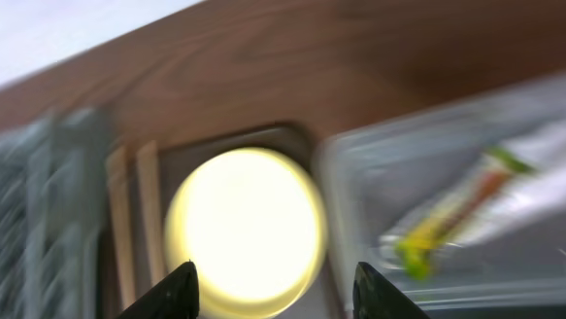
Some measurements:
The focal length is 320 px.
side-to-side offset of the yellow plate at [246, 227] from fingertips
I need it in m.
It comes to 0.031 m left.
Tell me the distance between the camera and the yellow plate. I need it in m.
The camera is 0.363 m from the yellow plate.
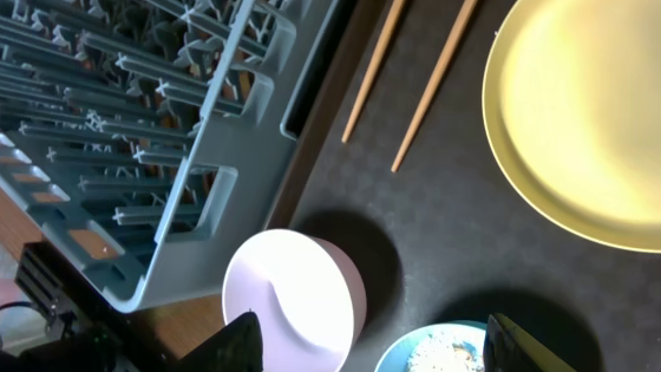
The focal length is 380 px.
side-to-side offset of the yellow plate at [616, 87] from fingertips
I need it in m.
It comes to 0.148 m right.
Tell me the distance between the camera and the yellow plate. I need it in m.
The camera is 0.228 m from the yellow plate.
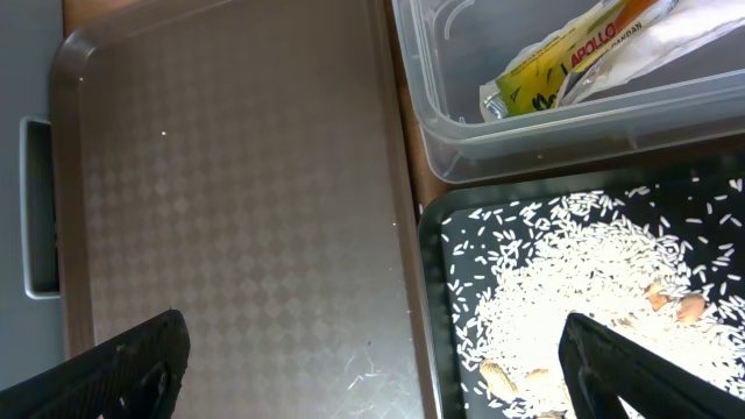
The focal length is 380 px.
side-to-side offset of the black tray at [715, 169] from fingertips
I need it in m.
It comes to 0.193 m right.
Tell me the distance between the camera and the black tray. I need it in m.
The camera is 0.209 m from the black tray.
